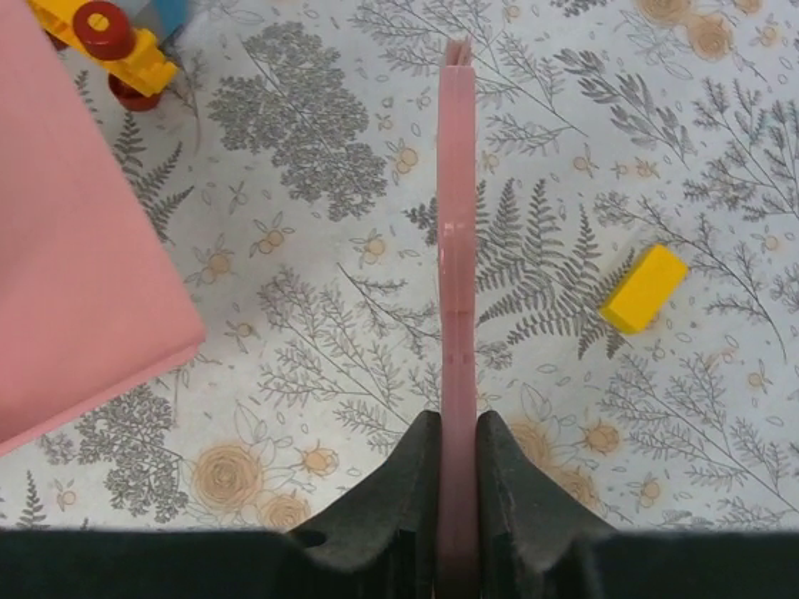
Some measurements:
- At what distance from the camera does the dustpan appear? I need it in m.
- 0.224m
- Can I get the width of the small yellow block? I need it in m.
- 0.027m
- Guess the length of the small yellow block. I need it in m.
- 0.055m
